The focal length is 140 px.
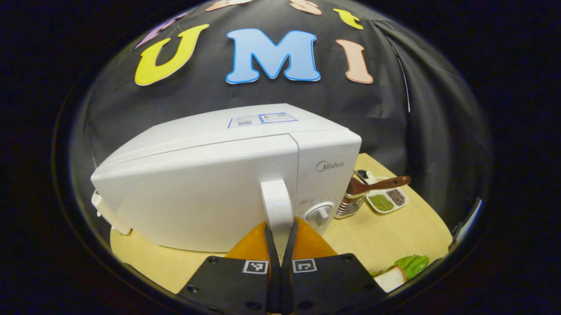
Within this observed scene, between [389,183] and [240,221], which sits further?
[389,183]

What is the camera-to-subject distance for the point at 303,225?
123mm

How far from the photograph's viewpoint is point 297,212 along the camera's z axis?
0.17 meters

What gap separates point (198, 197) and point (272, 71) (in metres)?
0.51

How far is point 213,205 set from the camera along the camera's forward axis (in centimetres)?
13.7

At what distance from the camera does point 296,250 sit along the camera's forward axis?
0.09 metres

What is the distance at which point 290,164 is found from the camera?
0.422 feet

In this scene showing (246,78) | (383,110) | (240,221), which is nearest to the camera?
(240,221)

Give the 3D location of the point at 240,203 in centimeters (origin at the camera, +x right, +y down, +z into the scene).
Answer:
(-4.5, 5.4, 14.4)

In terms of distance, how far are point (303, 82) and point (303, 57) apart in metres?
0.12

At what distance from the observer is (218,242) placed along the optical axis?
0.18 m

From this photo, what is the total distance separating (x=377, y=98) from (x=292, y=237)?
0.74 metres

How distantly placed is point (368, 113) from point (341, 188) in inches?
22.76

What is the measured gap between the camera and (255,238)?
0.10 metres

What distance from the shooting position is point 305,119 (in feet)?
0.61

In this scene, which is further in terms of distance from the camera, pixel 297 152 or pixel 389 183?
pixel 389 183

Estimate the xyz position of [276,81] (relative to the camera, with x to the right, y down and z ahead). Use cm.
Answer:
(-1.6, -32.5, 43.5)

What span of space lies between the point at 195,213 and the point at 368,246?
1.167 ft

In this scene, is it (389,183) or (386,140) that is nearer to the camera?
(389,183)

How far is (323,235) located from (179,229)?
0.30m

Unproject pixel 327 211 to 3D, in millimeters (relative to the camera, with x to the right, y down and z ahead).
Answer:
(64, 80, 173)

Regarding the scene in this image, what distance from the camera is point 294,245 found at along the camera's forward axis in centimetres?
9.1

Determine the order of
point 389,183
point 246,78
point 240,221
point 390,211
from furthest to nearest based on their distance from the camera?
point 246,78 → point 390,211 → point 389,183 → point 240,221
